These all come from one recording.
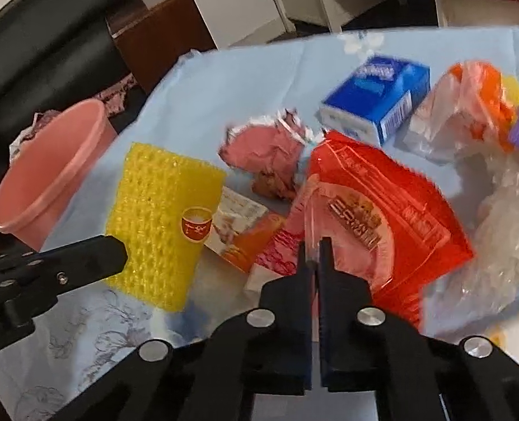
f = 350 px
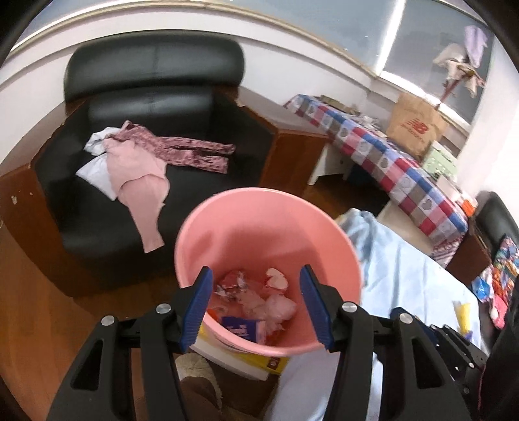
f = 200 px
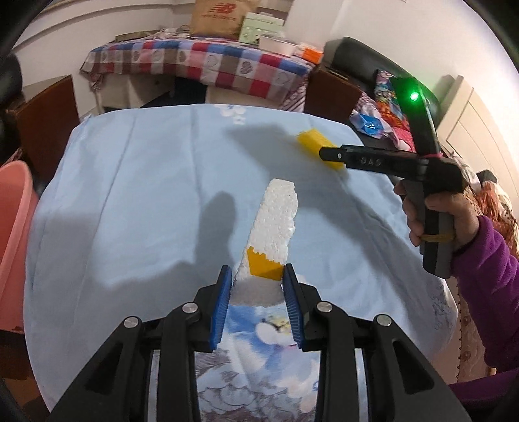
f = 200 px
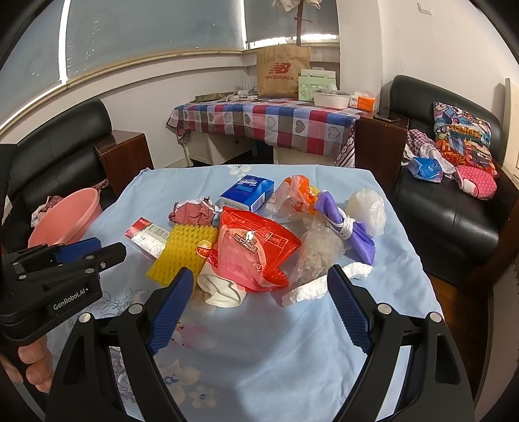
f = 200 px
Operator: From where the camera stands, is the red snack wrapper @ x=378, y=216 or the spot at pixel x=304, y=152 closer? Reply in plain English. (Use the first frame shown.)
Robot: The red snack wrapper @ x=378, y=216, by the look of it.
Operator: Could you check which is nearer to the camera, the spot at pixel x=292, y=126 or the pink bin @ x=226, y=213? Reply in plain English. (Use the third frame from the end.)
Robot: It looks like the pink bin @ x=226, y=213 is nearer.
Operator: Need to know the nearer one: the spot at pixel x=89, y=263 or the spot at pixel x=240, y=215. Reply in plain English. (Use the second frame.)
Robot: Going with the spot at pixel x=240, y=215.
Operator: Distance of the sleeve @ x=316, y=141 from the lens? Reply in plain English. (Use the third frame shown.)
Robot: 10.7in or so.
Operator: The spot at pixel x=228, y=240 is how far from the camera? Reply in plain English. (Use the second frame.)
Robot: The spot at pixel x=228, y=240 sits about 12.6in away.
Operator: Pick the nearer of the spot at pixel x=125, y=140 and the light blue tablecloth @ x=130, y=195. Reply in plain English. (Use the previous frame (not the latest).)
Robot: The nearer one is the light blue tablecloth @ x=130, y=195.
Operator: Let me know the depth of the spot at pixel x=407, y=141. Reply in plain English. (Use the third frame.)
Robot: Estimated at 28.8in.
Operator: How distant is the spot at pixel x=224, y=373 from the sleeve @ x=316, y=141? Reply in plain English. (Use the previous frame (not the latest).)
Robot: Close to 11.8in.
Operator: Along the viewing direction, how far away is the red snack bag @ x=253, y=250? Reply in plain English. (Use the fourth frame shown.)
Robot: Approximately 7.5in.
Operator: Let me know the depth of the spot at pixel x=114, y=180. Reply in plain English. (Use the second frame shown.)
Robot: Somewhere near 15.8in.
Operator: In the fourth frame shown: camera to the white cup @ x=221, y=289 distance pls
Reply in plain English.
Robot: 6.7in, roughly.
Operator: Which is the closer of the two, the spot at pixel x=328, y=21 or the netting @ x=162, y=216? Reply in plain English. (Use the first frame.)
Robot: The nearer one is the netting @ x=162, y=216.
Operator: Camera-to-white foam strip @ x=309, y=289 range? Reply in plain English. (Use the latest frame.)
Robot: Estimated at 6.4in.
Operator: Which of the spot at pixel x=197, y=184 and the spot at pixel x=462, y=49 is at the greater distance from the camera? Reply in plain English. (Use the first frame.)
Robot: It would be the spot at pixel x=462, y=49.
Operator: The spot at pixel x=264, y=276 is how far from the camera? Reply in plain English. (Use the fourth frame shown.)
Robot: Its depth is about 7.3in.
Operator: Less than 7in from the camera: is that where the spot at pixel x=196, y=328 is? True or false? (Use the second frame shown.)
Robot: True.
